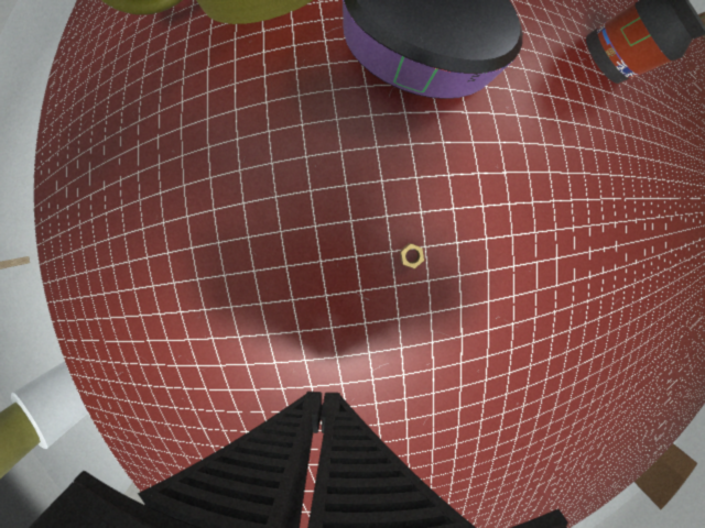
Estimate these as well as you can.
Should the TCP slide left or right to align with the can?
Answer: right
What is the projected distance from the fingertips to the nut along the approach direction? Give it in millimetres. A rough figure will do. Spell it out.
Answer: twenty-five millimetres
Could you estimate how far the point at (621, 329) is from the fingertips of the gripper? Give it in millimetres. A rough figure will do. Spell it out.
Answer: two hundred twenty-three millimetres
